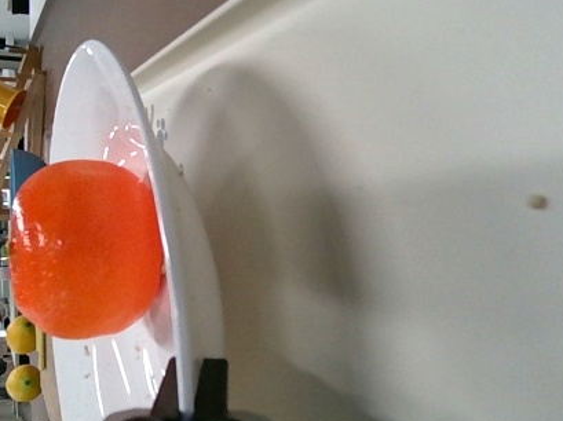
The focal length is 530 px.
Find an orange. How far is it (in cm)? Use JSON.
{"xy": [86, 237], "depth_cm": 18.8}
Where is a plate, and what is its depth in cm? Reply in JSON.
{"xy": [110, 374], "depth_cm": 27.7}
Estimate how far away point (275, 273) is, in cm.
18.0
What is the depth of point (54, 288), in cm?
18.7
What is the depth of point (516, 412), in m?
0.097
